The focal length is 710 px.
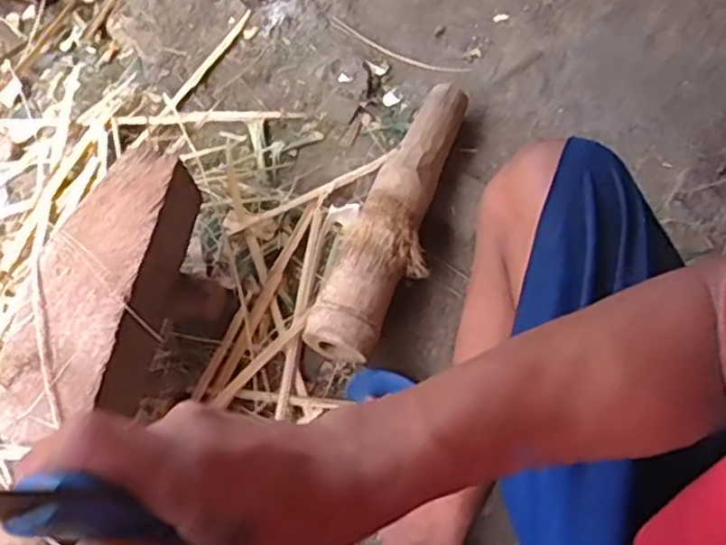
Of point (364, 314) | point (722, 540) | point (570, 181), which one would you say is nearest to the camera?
point (722, 540)

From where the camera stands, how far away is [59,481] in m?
0.233

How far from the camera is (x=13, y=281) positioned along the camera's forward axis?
884 millimetres

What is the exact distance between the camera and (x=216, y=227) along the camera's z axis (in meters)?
0.917

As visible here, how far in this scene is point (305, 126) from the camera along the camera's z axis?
1053mm

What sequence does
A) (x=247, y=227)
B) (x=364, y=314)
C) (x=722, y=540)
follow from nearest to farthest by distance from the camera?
(x=722, y=540), (x=364, y=314), (x=247, y=227)

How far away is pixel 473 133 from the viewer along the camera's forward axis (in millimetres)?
1069

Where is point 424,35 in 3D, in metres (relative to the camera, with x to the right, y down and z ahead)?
(0.101, -0.388, 1.170)

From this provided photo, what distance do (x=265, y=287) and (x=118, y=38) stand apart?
1.692 ft

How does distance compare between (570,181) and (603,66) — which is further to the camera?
(603,66)

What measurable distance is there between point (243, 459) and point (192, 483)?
23 millimetres

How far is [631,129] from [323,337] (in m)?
0.566

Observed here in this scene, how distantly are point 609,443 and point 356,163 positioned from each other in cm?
69.8

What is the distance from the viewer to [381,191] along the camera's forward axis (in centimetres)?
91.0

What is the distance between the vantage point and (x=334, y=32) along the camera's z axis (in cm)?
114.7

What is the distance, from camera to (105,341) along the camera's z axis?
2.254 feet

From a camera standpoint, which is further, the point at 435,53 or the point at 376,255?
the point at 435,53

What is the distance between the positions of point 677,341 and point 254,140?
766 mm

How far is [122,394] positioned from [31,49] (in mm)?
629

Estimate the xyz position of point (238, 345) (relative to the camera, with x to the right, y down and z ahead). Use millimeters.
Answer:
(-148, 87, 851)

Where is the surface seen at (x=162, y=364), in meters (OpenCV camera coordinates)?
(-0.234, 0.107, 0.835)

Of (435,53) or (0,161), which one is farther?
(435,53)

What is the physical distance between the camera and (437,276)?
3.098 feet
